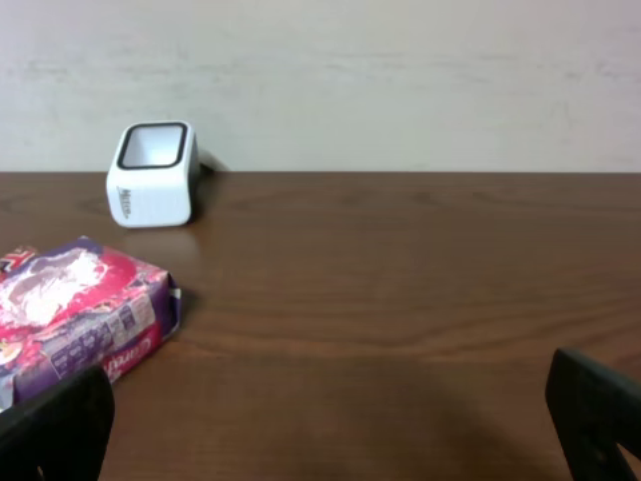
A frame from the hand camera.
How far would the fingers have to move in a straight line to touch the snack at (78, 311) in cm? No need to be exact. 24 cm
